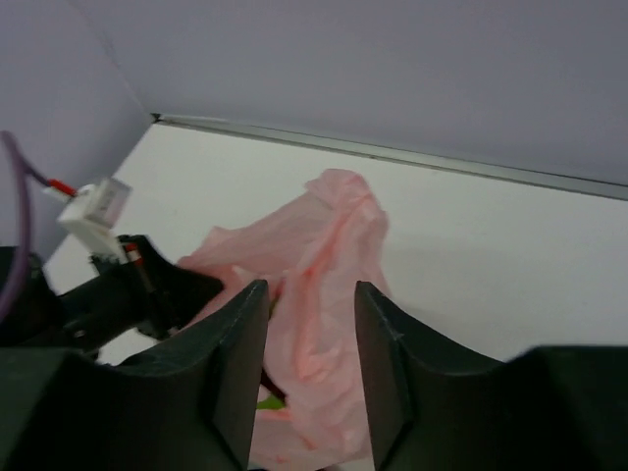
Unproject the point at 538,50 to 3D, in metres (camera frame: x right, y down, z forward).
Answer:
(0.257, -0.207, 0.431)

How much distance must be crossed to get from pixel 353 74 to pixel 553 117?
0.27 m

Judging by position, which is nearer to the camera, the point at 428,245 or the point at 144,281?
the point at 144,281

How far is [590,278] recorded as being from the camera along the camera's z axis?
0.47 m

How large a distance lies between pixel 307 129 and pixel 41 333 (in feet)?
1.79

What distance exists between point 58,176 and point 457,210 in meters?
0.72

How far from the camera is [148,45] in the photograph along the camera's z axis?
0.69 m

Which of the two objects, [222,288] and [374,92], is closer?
[222,288]

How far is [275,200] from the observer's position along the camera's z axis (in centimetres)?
64.3

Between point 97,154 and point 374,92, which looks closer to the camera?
point 374,92

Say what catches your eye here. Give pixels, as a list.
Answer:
- bag (329, 255)

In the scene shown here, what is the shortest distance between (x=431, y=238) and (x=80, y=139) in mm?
687

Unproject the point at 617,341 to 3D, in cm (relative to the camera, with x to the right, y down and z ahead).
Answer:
(34.5, 12.1, 42.9)

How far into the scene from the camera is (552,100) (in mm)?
476

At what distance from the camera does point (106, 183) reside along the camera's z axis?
31.6 cm

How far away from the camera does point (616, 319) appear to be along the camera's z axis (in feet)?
1.45

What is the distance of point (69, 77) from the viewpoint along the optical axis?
2.327 ft

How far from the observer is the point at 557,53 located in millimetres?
424
